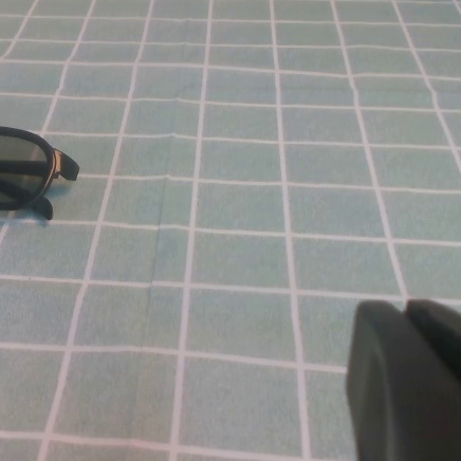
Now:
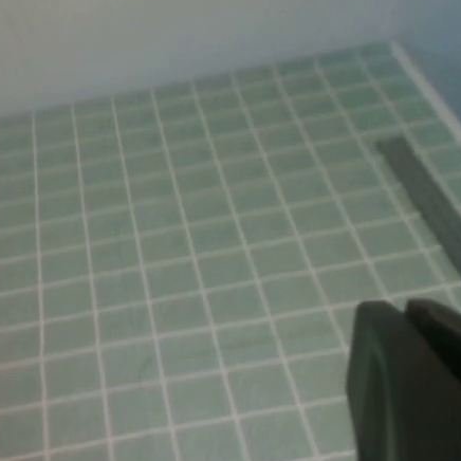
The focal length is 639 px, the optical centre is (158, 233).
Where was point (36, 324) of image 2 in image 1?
[75, 38]
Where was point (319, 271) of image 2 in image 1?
[423, 48]
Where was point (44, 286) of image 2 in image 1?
[94, 16]
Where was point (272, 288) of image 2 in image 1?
[361, 51]
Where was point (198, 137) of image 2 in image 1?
out of view
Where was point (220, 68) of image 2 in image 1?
out of view
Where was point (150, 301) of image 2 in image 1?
[212, 42]
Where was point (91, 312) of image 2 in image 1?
[140, 40]
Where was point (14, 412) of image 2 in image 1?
[25, 93]
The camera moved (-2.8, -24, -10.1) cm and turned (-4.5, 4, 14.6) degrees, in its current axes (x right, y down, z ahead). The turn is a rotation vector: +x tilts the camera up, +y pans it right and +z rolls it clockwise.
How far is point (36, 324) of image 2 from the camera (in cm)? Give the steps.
Match in image 1: (75, 38)
Lens distortion: small
Corrected for the turn = (75, 38) rotated by (4.5, -4, -14.6) degrees = (-28, 13)
Parallax in y = 13 - 324 = -311 px
Pixels from centre = 13 - 233 = -220 px
Depth = (focal length * move down - pixels from centre * move ahead) / parallax = (639 * (-24) - (-220) * (-10.1)) / (-311) = (-15336 - 2222) / (-311) = -17558 / (-311) = 56.5 cm
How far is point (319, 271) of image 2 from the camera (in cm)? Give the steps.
Match in image 1: (423, 48)
Lens distortion: small
Corrected for the turn = (423, 48) rotated by (4.5, -4, -14.6) degrees = (318, -59)
Parallax in y = -59 - 271 = -330 px
Pixels from centre = -59 - 233 = -292 px
Depth = (focal length * move down - pixels from centre * move ahead) / parallax = (639 * (-24) - (-292) * (-10.1)) / (-330) = (-15336 - 2949.2) / (-330) = -18285.2 / (-330) = 55.4 cm
